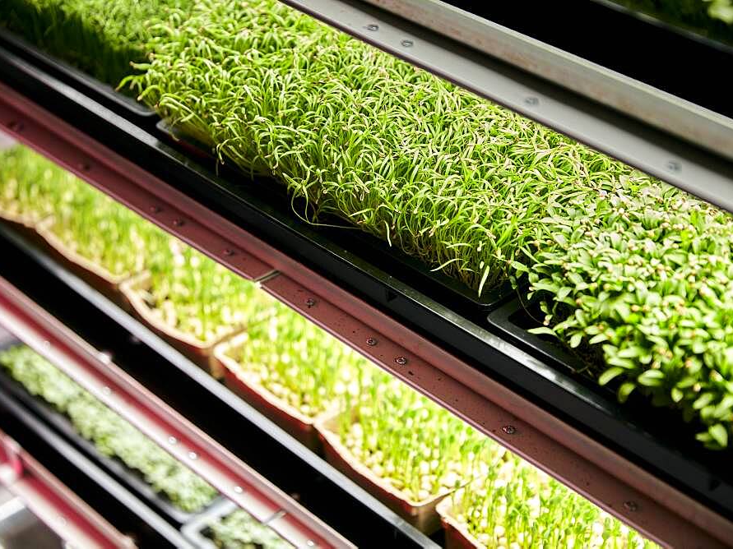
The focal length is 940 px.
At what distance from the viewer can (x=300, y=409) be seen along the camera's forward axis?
2.37 metres

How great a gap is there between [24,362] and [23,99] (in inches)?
51.4

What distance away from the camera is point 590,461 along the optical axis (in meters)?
1.54

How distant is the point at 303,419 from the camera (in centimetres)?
219

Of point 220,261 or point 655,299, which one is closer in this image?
point 655,299

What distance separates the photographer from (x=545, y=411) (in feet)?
5.08

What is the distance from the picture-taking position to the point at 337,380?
7.95 feet

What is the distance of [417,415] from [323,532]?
0.39 metres

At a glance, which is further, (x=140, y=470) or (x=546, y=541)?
(x=140, y=470)

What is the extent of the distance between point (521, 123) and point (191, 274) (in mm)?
1161

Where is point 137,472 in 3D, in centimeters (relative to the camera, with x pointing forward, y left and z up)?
(295, 72, -62)

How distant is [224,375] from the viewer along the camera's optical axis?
2409 mm

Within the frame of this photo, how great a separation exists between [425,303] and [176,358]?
0.97m

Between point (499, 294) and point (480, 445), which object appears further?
point (480, 445)

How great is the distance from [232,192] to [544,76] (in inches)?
32.9

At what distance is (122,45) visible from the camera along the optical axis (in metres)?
2.23

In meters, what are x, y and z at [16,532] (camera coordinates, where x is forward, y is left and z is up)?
(3.54, 1.32, -0.97)

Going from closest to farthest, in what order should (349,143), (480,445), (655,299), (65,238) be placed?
1. (655,299)
2. (349,143)
3. (480,445)
4. (65,238)

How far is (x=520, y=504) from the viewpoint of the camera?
2020 mm

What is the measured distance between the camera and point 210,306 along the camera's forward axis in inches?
104

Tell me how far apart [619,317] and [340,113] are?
2.39 feet

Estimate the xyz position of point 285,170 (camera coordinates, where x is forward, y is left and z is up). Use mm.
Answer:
(1879, 163, 208)

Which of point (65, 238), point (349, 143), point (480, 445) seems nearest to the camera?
point (349, 143)
